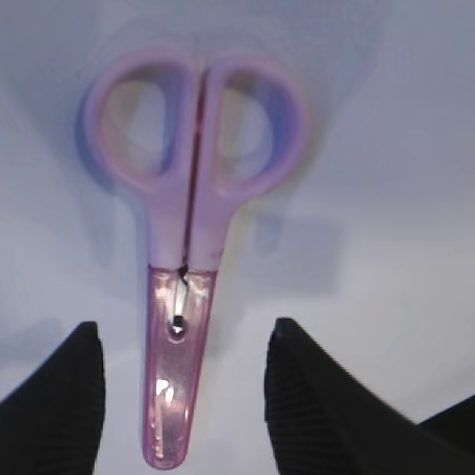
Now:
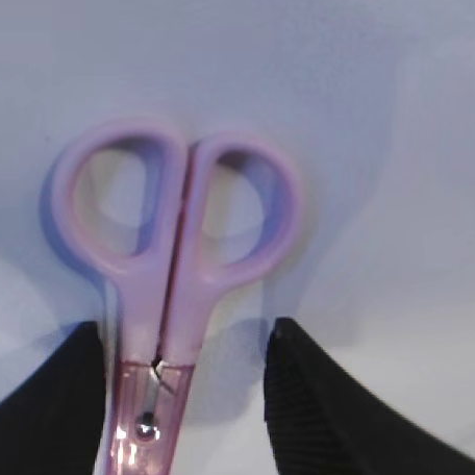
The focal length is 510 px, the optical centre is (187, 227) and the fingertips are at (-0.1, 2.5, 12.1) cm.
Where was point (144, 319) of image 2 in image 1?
[170, 231]
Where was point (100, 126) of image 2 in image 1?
[123, 56]
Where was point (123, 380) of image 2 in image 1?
[155, 286]
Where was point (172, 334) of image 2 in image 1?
[195, 244]
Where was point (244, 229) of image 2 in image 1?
[255, 148]
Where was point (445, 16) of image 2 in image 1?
out of view
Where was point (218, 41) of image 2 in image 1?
out of view
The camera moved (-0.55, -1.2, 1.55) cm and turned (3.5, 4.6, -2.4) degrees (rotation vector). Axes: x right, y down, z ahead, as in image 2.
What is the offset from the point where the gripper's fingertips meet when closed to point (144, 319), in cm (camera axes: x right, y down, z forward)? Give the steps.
In image 1: (170, 231)
Lens distortion: small
Without the rotation = (170, 231) rotated by (-3.5, -4.6, 2.4) degrees = (128, 261)
Disparity in y = 261 - 319 = -58 px
Pixels from centre = 261 - 227 = 34 px
Depth = (focal length × move down - pixels from centre × move ahead) / disparity = (510 × (-1.2) - 34 × 1.55) / (-58) = (-612 - 52.7) / (-58) = -664.7 / (-58) = 11.5 cm
Right of the camera = (x - centre x) × depth / focal length = (144 - 187) × 11.5 / 510 = -1.0 cm
Down from the camera = (y - centre y) × depth / focal length = (319 - 227) × 11.5 / 510 = 2.1 cm
From the fingertips = (right, down, depth) - fingertips = (-1.0, 2.1, 11.5) - (-0.1, 2.5, 12.1) = (-0.9, -0.4, -0.6) cm
If I closed now, would that point be between the fingertips? yes
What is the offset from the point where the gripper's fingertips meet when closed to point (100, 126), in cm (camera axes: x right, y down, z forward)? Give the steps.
In image 1: (123, 56)
Lens distortion: small
Without the rotation = (123, 56) rotated by (-3.5, -4.6, 2.4) degrees = (89, 85)
Disparity in y = 85 - 126 = -41 px
Pixels from centre = 85 - 227 = -142 px
Depth = (focal length × move down - pixels from centre × move ahead) / disparity = (510 × (-1.2) - (-142) × 1.55) / (-41) = (-612 - (-220.1)) / (-41) = -391.9 / (-41) = 9.6 cm
Right of the camera = (x - centre x) × depth / focal length = (100 - 187) × 9.6 / 510 = -1.6 cm
Down from the camera = (y - centre y) × depth / focal length = (126 - 227) × 9.6 / 510 = -1.9 cm
From the fingertips = (right, down, depth) - fingertips = (-1.6, -1.9, 9.6) - (-0.1, 2.5, 12.1) = (-1.5, -4.4, -2.5) cm
If I closed now, would that point be between the fingertips? no
